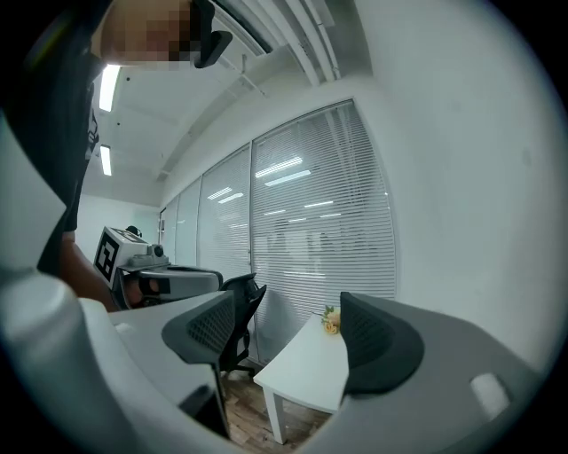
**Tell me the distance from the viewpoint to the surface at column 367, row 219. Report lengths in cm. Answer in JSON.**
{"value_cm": 81}

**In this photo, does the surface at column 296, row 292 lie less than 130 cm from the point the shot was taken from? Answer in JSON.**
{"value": true}

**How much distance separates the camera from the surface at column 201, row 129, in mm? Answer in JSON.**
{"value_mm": 2486}

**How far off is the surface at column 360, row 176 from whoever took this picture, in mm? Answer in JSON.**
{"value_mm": 861}

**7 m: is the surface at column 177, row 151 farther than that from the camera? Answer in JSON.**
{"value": false}

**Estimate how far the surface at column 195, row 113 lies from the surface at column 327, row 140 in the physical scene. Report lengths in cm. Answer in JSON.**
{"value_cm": 280}

